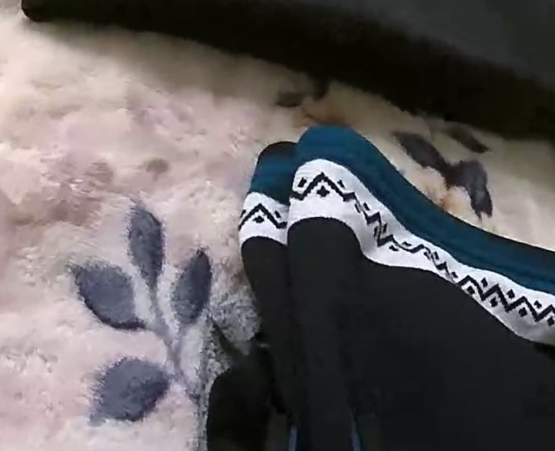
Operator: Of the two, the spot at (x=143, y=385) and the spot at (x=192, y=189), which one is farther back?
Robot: The spot at (x=192, y=189), it's more distant.
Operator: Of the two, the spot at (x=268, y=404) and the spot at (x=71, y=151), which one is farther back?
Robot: The spot at (x=71, y=151), it's more distant.
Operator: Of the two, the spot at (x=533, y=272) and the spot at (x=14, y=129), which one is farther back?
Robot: The spot at (x=533, y=272), it's more distant.
